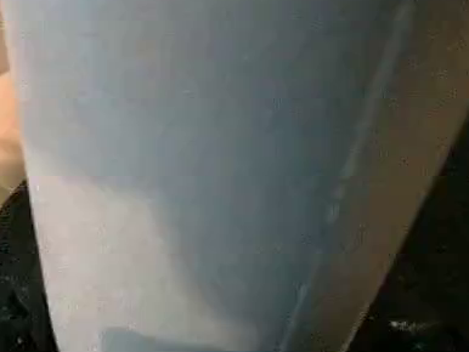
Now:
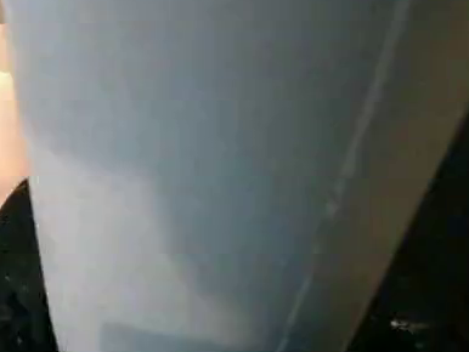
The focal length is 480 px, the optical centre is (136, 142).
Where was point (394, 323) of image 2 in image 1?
on the gripper
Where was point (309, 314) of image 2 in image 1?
on the gripper
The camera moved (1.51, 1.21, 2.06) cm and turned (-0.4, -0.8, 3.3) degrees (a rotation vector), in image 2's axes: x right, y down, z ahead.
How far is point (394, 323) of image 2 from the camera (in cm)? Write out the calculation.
Same point in image 1: it moves with the camera, so can't triangulate
Estimated depth ≈ 6.4 cm
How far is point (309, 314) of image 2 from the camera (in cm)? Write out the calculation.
Same point in image 1: it moves with the camera, so can't triangulate
Estimated depth ≈ 5.8 cm
